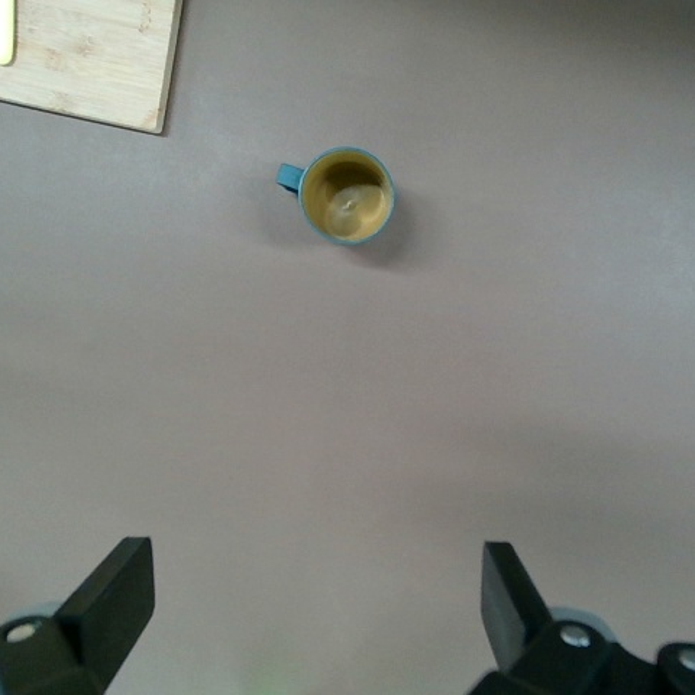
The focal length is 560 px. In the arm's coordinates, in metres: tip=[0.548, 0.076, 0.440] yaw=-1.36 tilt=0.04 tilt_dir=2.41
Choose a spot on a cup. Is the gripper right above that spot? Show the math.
Cup: at (345, 191)
Spot straight below the gripper: (358, 349)
Error right in the picture ≈ -0.010 m
Error up in the picture ≈ 0.160 m
Picture right, in the arm's axes = (cos(yaw), sin(yaw)) = (cos(-1.36), sin(-1.36)) = (0.209, -0.978)
Picture up, in the arm's axes = (-sin(yaw), cos(yaw)) = (0.978, 0.209)
Move = error right × picture right + error up × picture up = -0.010 × (0.209, -0.978) + 0.160 × (0.978, 0.209) = (0.154, 0.043) m
Target = tip + move = (0.548, 0.076) + (0.154, 0.043) = (0.702, 0.119) m
Length of the move = √(0.154² + 0.043²) = 0.160 m
Lined up (within 0.02 m)? 0.160 ≥ 0.02, so no
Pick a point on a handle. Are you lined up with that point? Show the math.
Handle: at (290, 174)
Spot straight below the gripper: (358, 349)
Error right in the picture ≈ -0.055 m
Error up in the picture ≈ 0.168 m
Picture right, in the arm's axes = (cos(yaw), sin(yaw)) = (cos(-1.36), sin(-1.36)) = (0.209, -0.978)
Picture up, in the arm's axes = (-sin(yaw), cos(yaw)) = (0.978, 0.209)
Move = error right × picture right + error up × picture up = -0.055 × (0.209, -0.978) + 0.168 × (0.978, 0.209) = (0.153, 0.089) m
Target = tip + move = (0.548, 0.076) + (0.153, 0.089) = (0.701, 0.165) m
Length of the move = √(0.153² + 0.089²) = 0.177 m
Lined up (within 0.02 m)? 0.177 ≥ 0.02, so no
